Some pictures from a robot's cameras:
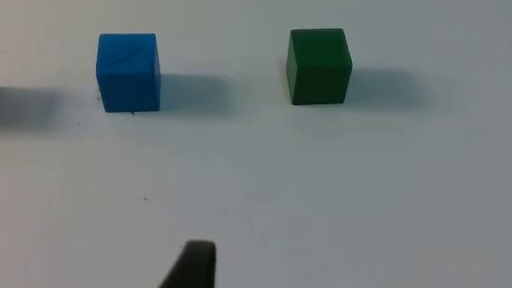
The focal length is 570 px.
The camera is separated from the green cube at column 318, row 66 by 48.4 cm.
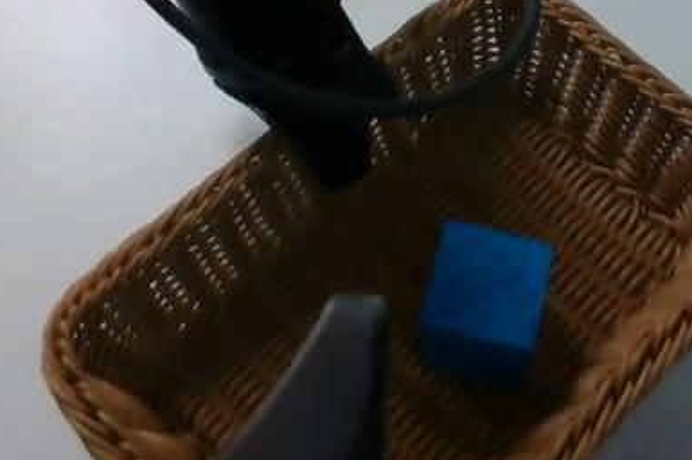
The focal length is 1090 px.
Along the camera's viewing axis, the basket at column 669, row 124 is 52.4 cm out.
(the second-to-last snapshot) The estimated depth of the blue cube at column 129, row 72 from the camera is 47.3 cm.
